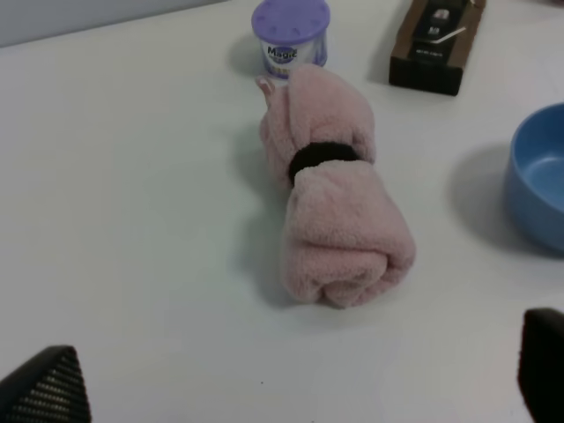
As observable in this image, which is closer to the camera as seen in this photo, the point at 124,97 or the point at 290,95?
the point at 290,95

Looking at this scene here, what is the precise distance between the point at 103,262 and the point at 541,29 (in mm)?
511

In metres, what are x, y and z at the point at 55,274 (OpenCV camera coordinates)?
(-0.190, 0.057, 0.452)

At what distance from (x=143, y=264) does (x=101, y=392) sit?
0.351ft

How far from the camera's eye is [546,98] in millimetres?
520

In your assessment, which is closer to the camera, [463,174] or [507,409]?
[507,409]

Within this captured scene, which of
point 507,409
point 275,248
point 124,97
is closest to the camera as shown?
point 507,409

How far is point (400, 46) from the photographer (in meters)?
0.520

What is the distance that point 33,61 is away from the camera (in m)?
0.651

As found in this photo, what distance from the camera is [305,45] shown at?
52.1 centimetres

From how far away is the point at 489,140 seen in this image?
493mm

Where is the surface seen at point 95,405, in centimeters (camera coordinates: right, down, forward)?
(-13.0, 13.8, 37.4)

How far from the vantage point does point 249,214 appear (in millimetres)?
470

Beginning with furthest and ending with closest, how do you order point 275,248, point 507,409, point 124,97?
point 124,97, point 275,248, point 507,409

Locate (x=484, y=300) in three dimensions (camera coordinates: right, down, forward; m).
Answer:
(0.147, 0.069, 0.394)

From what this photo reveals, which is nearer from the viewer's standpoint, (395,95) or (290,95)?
(290,95)

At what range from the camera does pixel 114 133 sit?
1.827 ft

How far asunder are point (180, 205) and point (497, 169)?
282mm

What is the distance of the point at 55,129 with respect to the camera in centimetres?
57.1

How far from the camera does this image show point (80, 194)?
50.8 centimetres

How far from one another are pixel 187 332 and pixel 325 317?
10.4cm

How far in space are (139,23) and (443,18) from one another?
1.215ft

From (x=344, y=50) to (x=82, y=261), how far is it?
0.351m
